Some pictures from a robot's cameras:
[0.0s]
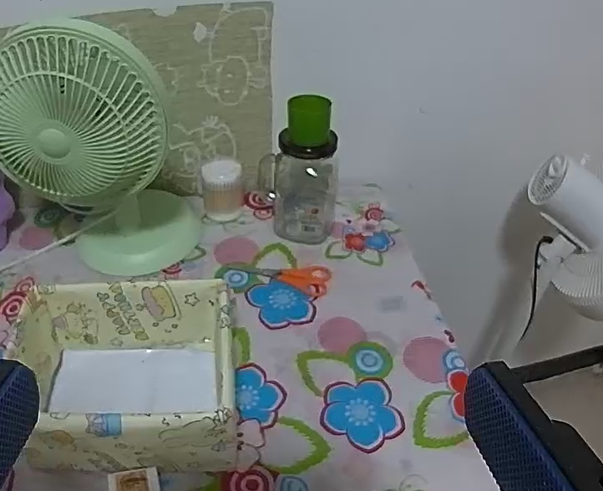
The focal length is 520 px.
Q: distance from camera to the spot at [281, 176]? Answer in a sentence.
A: The spot at [281, 176] has a depth from the camera of 632 mm.
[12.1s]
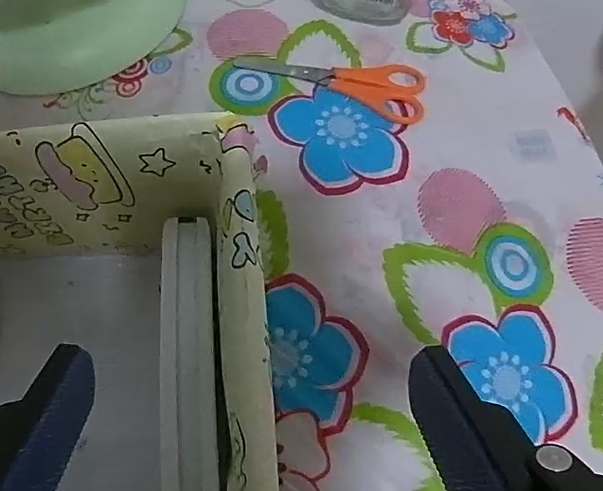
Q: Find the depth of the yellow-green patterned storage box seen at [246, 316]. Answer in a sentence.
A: From the lens, the yellow-green patterned storage box seen at [246, 316] is about 147 mm away.
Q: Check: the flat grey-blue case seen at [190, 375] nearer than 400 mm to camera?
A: Yes.
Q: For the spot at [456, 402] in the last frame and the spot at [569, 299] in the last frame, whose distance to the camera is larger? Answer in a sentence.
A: Between the spot at [569, 299] in the last frame and the spot at [456, 402] in the last frame, the one that lies farther from the camera is the spot at [569, 299] in the last frame.
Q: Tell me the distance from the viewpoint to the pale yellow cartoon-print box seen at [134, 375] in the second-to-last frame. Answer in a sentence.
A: Along the camera's viewing axis, the pale yellow cartoon-print box seen at [134, 375] in the second-to-last frame is 488 mm out.
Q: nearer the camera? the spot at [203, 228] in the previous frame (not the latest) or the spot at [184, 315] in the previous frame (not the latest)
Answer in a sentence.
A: Weighing the spot at [203, 228] in the previous frame (not the latest) against the spot at [184, 315] in the previous frame (not the latest) for camera distance, the nearer is the spot at [184, 315] in the previous frame (not the latest).
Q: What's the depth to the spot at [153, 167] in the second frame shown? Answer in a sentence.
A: From where the picture was taken, the spot at [153, 167] in the second frame shown is about 191 mm away.
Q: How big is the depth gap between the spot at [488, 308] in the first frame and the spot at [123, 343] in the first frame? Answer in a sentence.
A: The additional distance from the camera to the spot at [488, 308] in the first frame, beyond the spot at [123, 343] in the first frame, is 577 mm.
